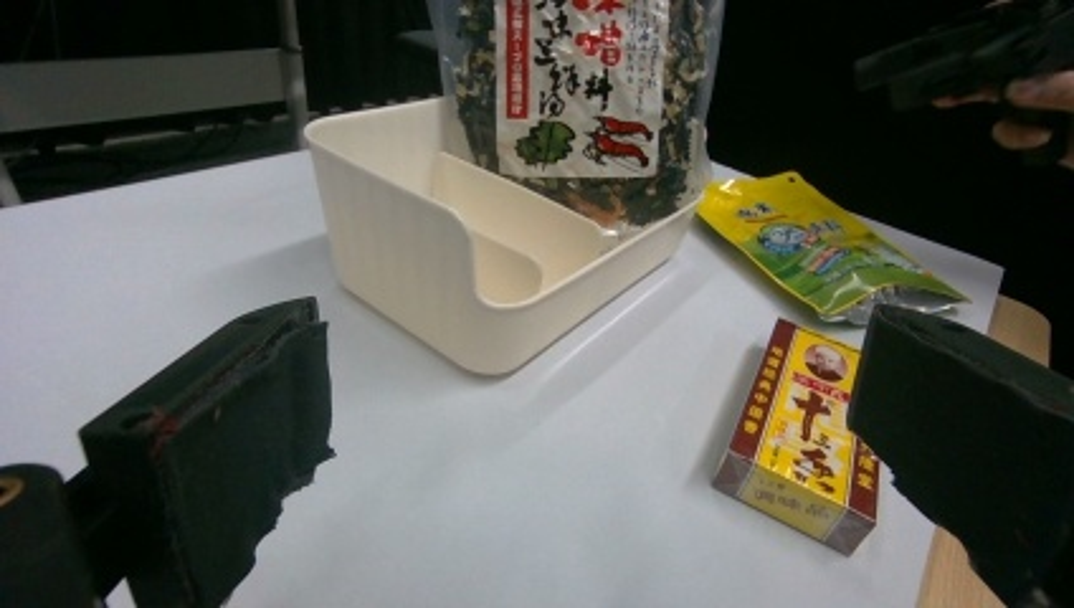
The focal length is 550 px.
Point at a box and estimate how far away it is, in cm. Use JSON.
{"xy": [464, 254], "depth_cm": 22.3}
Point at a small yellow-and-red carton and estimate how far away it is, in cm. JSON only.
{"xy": [799, 469], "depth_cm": 22.1}
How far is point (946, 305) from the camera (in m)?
0.382
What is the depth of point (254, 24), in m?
1.702
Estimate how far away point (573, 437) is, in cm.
25.1
